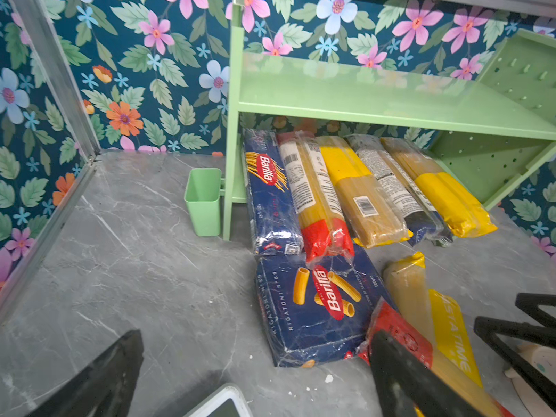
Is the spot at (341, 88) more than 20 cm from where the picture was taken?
Yes.
